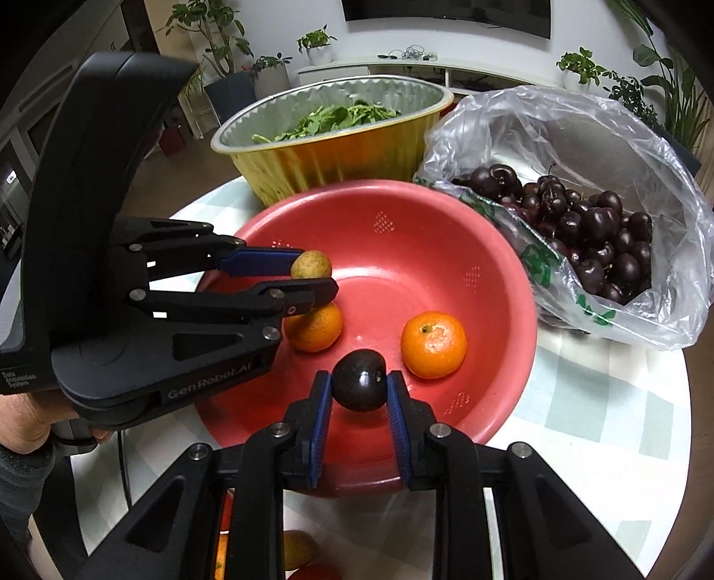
The real-world distance between the surface at (209, 282) and the surface at (425, 195) is approximately 15.3 cm.
The range from the camera to the surface at (325, 93) is 29.0 cm.
In this image, the depth of the surface at (209, 282) is roughly 15.6 cm.
